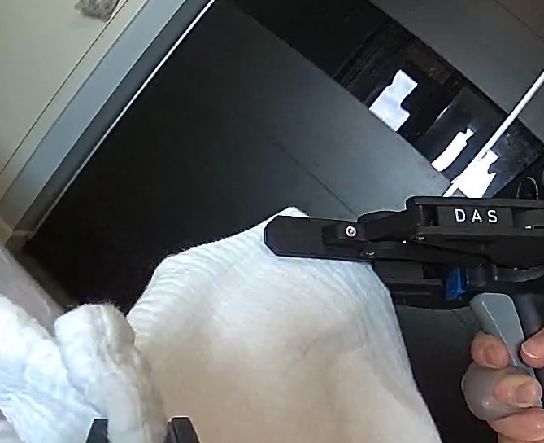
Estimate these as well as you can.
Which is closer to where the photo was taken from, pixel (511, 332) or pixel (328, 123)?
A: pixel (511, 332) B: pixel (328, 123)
A
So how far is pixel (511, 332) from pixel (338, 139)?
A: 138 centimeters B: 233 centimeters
A
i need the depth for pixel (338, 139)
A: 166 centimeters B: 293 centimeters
A
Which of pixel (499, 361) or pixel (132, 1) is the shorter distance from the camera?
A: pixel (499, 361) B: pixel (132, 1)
A
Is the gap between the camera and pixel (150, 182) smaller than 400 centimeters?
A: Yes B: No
A
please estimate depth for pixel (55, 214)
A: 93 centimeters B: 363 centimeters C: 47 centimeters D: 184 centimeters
D
